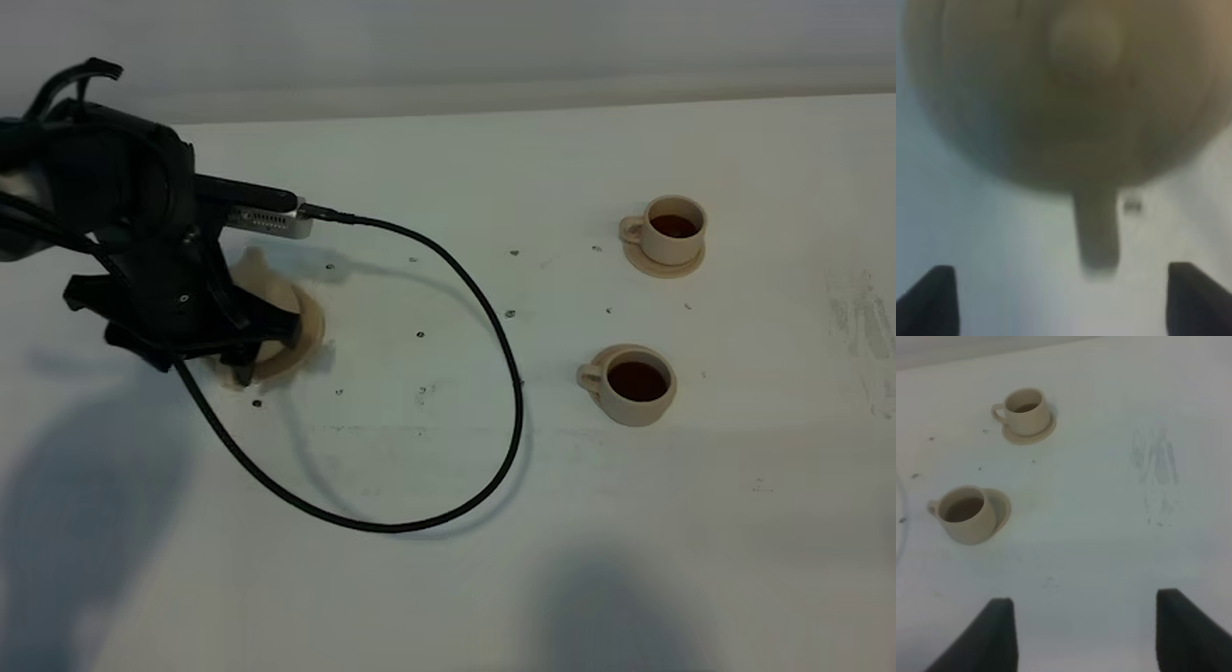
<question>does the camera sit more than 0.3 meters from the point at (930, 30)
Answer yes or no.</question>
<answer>No</answer>
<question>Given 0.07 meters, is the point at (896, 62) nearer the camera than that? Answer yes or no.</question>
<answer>No</answer>
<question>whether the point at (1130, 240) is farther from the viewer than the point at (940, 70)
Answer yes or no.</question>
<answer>Yes</answer>
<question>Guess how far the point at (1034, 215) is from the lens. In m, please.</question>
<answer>0.189 meters</answer>
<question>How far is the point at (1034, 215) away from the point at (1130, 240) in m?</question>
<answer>0.053 meters</answer>
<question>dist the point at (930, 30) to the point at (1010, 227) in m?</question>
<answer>0.106 meters</answer>
